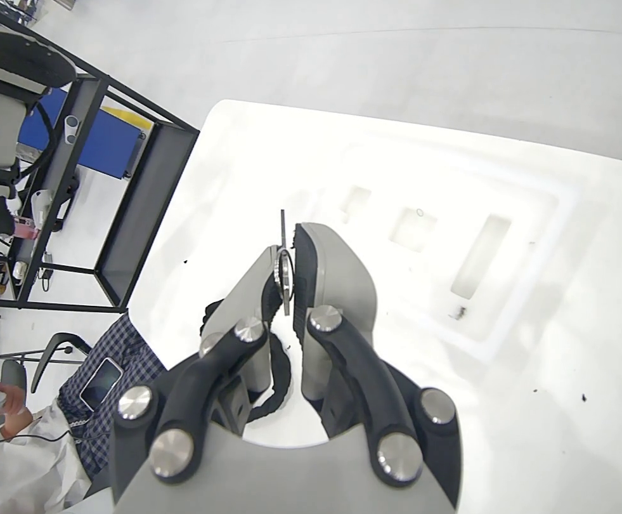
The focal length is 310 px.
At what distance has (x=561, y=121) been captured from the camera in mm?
816

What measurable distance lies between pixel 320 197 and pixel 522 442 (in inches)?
15.32

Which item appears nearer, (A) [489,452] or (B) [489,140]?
(A) [489,452]

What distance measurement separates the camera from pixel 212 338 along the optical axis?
0.283 feet

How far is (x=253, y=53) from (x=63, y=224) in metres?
2.261

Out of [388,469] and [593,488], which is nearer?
[388,469]

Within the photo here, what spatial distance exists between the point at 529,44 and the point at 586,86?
22.6cm

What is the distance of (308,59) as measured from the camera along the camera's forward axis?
1350 mm

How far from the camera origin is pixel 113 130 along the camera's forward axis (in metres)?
1.793

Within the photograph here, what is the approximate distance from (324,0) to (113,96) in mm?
1087

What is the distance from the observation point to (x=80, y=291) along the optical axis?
2238 mm

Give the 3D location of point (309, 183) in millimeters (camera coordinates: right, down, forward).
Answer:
(-5, -126, 515)

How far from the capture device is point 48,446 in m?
0.760

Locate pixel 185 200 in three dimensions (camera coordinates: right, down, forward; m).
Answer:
(-0.304, -0.134, 0.703)

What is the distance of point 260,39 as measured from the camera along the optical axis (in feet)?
5.111

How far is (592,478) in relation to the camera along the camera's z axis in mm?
280

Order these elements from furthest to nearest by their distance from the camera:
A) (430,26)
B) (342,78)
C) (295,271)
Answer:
(342,78), (430,26), (295,271)

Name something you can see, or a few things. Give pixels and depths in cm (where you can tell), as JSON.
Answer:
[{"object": "black metal rack", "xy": [111, 201]}, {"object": "small silver key", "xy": [283, 266], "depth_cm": 11.5}]
